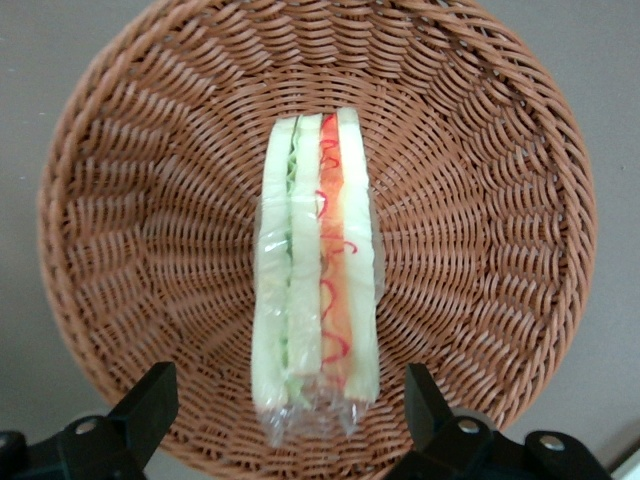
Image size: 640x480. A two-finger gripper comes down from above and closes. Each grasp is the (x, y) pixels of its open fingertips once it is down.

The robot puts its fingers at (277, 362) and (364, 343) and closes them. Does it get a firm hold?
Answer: No

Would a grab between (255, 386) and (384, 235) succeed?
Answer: No

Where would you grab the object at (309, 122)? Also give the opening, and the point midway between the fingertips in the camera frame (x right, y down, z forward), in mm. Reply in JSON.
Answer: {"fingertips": [[231, 265], [405, 245]], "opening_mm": 76, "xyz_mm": [-2, 5, 169]}

